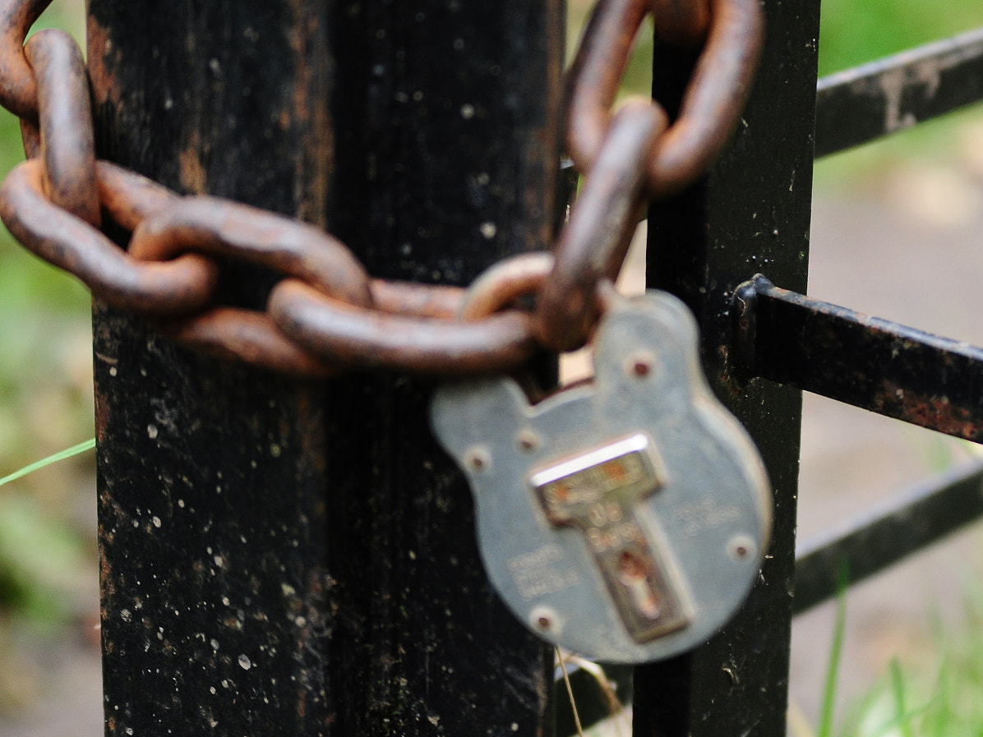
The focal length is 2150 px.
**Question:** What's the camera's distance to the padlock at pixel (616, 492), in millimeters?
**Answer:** 425 millimeters

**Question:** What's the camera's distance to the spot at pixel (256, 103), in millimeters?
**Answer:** 443 millimeters

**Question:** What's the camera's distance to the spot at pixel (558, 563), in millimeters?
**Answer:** 434 millimeters

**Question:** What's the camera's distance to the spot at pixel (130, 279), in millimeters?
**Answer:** 417 millimeters

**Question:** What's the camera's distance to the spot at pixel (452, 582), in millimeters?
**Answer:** 475 millimeters

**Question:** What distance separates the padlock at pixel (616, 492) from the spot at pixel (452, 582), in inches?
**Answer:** 2.6 inches

